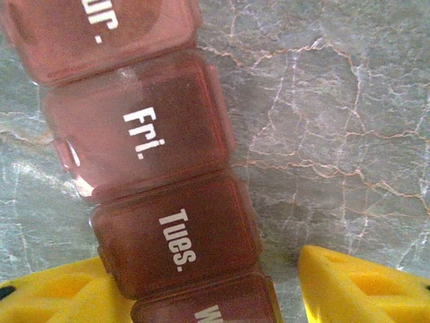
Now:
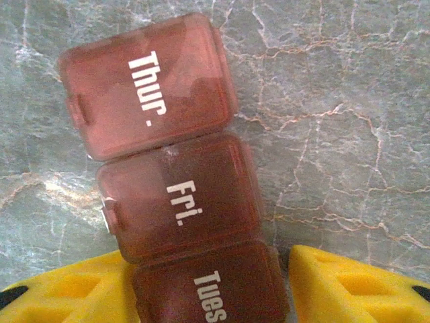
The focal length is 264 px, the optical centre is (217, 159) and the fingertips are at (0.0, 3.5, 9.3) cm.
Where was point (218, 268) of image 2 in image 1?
[185, 206]
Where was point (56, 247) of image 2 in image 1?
[11, 197]
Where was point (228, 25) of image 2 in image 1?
out of view
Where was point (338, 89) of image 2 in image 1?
[318, 21]
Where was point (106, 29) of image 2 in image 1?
out of view
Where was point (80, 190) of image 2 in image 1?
[33, 132]
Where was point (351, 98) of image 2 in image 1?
[331, 32]
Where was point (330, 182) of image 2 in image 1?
[306, 125]
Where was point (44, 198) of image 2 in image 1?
out of view
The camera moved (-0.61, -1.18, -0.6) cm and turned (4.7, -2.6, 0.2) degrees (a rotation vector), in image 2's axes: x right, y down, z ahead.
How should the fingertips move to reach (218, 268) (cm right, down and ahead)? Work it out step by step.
Same point in image 1: (185, 206)
Lens distortion: small
Corrected for the turn = (185, 206) rotated by (-4.7, 2.6, -0.2) degrees = (197, 229)
Disparity in y = 229 - 268 = -39 px
Pixels from centre = 229 - 159 = 70 px
Depth = (focal length * move down - pixels from centre * move ahead) / disparity = (264 * (-1.18) - 70 * (-0.6)) / (-39) = (-311.52 - (-42)) / (-39) = -269.52 / (-39) = 6.9 cm
Right of the camera = (x - centre x) * depth / focal length = (218 - 217) * 6.9 / 264 = 0.0 cm
Down from the camera = (y - centre y) * depth / focal length = (268 - 159) * 6.9 / 264 = 2.8 cm
Offset = (right, down, depth) - fingertips = (0.0, 2.8, 6.9) - (0.0, 3.5, 9.3) = (0.0, -0.7, -2.4) cm
If I closed now, would that point be between the fingertips? maybe
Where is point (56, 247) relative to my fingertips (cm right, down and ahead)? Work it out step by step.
Same point in image 1: (11, 197)
Lens distortion: small
Corrected for the turn = (11, 197) rotated by (-4.7, 2.6, -0.2) degrees = (27, 218)
Disparity in x = 27 - 56 = -29 px
Pixels from centre = 27 - 217 = -190 px
Depth = (focal length * move right - pixels from centre * move ahead) / disparity = (264 * (-0.61) - (-190) * (-0.6)) / (-29) = (-161.04 - 114) / (-29) = -275.04 / (-29) = 9.5 cm
Right of the camera = (x - centre x) * depth / focal length = (56 - 217) * 9.5 / 264 = -5.8 cm
Down from the camera = (y - centre y) * depth / focal length = (247 - 159) * 9.5 / 264 = 3.2 cm
Offset = (right, down, depth) - fingertips = (-5.8, 3.2, 9.5) - (0.0, 3.5, 9.3) = (-5.8, -0.3, 0.2) cm
If I closed now, would that point be between the fingertips? no
